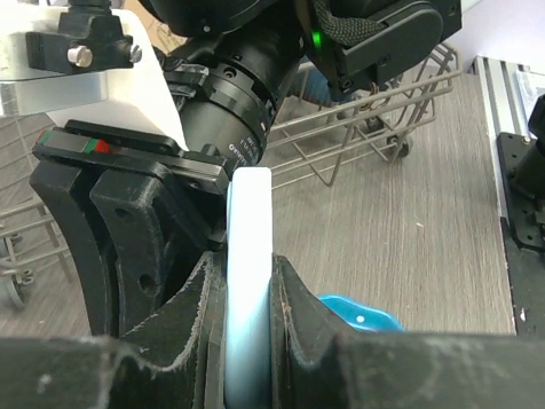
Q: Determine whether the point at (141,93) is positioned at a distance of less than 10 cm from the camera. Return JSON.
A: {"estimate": false}
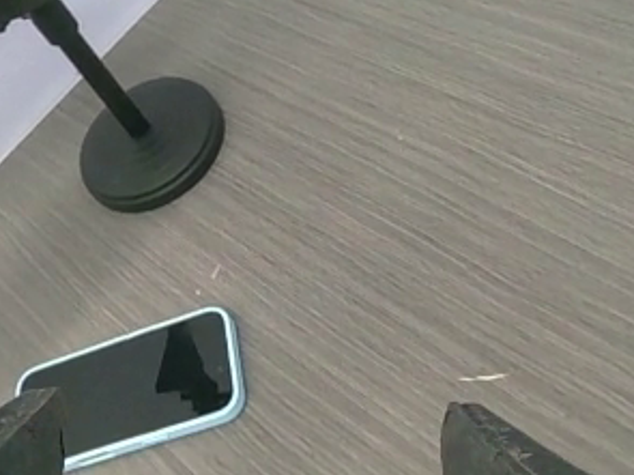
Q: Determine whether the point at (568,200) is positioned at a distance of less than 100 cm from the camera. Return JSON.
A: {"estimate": true}
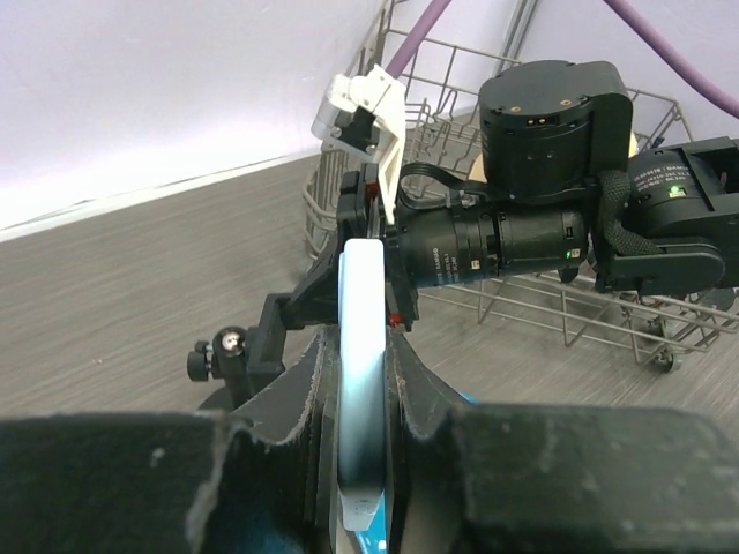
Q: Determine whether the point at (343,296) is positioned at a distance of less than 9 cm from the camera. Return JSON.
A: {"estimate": false}
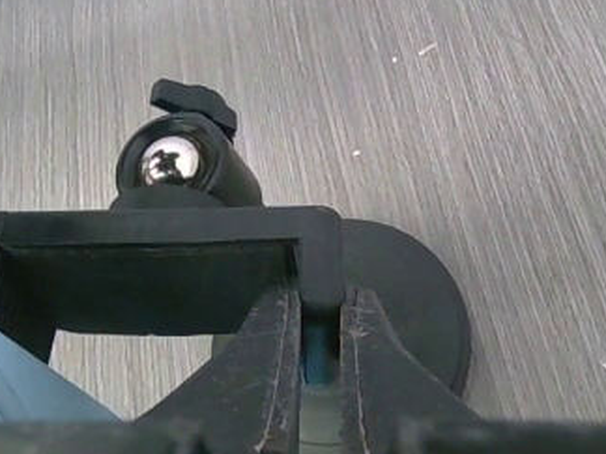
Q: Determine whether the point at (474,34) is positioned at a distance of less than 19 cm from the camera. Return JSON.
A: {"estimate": false}
